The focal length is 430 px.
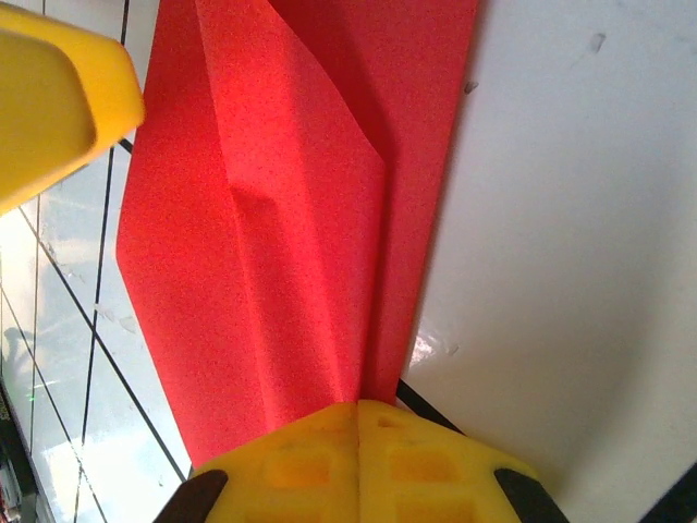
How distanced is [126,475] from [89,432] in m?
0.050

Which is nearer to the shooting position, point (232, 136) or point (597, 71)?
point (597, 71)

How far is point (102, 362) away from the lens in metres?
0.208

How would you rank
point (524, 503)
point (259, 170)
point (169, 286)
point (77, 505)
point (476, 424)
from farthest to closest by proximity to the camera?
1. point (77, 505)
2. point (169, 286)
3. point (259, 170)
4. point (476, 424)
5. point (524, 503)

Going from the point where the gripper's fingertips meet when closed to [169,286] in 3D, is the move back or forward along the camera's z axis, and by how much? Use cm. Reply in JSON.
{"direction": "forward", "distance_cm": 4.1}

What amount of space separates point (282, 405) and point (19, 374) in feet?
1.168

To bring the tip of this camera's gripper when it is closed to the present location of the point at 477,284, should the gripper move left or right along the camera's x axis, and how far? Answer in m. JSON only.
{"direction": "right", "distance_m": 0.020}

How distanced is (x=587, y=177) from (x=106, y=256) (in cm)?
19.2

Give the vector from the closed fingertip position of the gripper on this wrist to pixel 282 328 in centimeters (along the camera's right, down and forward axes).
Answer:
(-1.7, -2.0, 0.7)

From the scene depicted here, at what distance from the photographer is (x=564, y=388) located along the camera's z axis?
0.066m

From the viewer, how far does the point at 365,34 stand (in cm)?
8.1

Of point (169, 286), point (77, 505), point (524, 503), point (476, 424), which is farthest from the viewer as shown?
point (77, 505)

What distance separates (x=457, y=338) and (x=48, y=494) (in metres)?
0.378

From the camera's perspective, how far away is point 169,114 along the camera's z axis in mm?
124

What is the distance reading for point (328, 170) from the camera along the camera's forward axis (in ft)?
0.282

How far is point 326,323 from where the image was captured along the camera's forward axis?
0.300 ft

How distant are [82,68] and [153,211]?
0.194ft

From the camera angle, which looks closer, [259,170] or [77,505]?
[259,170]

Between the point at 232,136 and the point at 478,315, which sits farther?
the point at 232,136

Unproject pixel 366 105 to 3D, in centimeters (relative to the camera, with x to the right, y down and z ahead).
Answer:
(0.4, -3.1, 8.2)

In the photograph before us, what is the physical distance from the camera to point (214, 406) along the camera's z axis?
130mm

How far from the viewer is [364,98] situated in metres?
0.082

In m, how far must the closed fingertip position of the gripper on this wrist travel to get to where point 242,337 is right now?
0.042

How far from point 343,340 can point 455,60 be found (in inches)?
2.20

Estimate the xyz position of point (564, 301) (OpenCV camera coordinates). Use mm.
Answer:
(33, 5, 65)

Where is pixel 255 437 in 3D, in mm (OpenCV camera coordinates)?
(-25, 47, 118)

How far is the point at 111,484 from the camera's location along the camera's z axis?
21.9 centimetres
